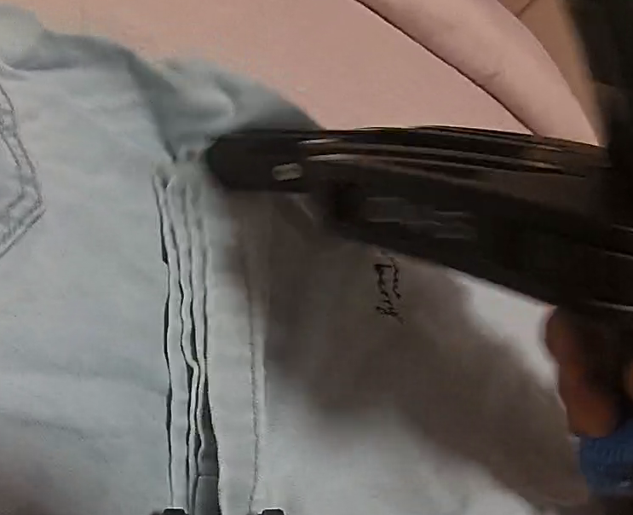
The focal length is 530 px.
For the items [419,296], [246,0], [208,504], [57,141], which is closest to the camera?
[208,504]

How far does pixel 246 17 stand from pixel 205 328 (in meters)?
0.245

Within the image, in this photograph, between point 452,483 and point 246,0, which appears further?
point 246,0

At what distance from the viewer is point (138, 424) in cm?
11.9

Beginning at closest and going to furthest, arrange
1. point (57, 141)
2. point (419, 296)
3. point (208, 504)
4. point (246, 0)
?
1. point (208, 504)
2. point (57, 141)
3. point (419, 296)
4. point (246, 0)

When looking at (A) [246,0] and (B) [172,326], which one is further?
(A) [246,0]

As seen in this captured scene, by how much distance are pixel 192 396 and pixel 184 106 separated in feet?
0.343

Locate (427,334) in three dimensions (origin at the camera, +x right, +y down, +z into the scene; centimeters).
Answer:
(4.3, 2.8, 19.6)

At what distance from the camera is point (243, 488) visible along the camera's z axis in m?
0.120

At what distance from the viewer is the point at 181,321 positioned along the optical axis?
0.141 meters

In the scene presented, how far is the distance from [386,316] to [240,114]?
8.9 centimetres

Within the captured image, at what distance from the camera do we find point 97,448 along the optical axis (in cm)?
10.9

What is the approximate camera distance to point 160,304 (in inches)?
5.55

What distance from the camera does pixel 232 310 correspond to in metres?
0.149

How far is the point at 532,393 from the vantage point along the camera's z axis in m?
0.215

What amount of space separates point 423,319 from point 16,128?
15.8 centimetres

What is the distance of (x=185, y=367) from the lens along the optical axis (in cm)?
13.4

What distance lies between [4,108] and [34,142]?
18 mm

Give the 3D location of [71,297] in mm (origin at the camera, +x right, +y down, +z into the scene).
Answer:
(-63, 8, 125)

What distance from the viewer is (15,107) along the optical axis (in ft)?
0.480

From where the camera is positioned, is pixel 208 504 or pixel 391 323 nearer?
pixel 208 504

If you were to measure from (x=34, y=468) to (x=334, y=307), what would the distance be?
0.351 feet

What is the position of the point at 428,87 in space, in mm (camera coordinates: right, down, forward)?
(105, -159, 460)
